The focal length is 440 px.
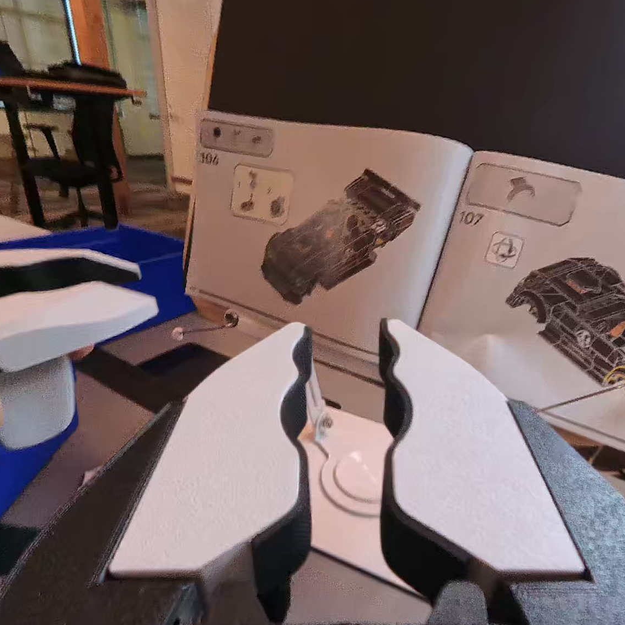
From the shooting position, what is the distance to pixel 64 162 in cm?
367.5

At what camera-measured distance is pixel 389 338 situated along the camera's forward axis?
117mm

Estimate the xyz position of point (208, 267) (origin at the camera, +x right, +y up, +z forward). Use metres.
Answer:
(-0.070, 0.028, 0.326)

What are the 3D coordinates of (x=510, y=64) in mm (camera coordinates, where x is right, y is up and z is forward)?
(106, 126, 235)

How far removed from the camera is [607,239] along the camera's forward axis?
20.9 centimetres

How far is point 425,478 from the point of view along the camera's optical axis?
7.3 cm

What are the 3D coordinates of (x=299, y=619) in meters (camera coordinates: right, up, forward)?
(-0.006, -0.202, 0.269)

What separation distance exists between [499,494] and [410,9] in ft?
0.92

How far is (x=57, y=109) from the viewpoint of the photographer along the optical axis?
3.33 meters

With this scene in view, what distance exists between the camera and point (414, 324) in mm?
248

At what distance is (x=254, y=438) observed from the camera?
8.4 centimetres

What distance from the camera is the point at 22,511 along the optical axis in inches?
13.87

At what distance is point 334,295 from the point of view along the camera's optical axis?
26.4cm
